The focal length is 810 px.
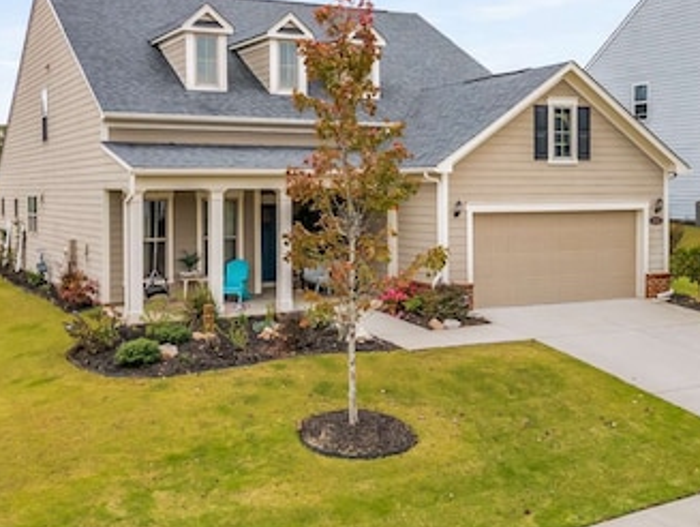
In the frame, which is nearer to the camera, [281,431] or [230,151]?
[281,431]

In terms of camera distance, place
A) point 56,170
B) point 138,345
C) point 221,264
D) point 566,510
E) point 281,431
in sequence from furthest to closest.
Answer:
point 56,170 > point 221,264 > point 138,345 > point 281,431 > point 566,510

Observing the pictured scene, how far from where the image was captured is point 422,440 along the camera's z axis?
10.7 meters

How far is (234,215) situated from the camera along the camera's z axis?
2038 centimetres

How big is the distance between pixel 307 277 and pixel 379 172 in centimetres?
991

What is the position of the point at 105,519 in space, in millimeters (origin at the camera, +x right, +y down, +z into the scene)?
(-2490, 2588, 8546)

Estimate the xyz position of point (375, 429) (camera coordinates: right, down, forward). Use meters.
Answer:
(0.33, 2.14, 10.83)

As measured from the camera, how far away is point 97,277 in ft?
62.6

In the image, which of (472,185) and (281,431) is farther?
(472,185)

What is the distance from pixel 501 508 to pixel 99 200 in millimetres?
12971

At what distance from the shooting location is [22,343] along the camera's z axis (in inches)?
639

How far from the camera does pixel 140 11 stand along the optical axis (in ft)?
75.1

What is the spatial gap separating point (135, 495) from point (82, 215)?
12.4m

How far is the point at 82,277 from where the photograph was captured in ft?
64.1

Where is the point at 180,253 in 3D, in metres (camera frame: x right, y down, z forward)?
(-4.17, -0.26, 20.13)

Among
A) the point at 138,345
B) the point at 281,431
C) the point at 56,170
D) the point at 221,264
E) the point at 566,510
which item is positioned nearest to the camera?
the point at 566,510

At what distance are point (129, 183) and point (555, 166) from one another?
9.67m

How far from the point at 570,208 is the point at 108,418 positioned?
1214 centimetres

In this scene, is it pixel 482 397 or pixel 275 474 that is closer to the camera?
pixel 275 474

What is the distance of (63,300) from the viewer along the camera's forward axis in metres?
19.4

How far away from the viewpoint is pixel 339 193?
10.9 metres

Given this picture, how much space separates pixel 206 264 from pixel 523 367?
9.15 meters

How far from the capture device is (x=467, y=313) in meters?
17.1
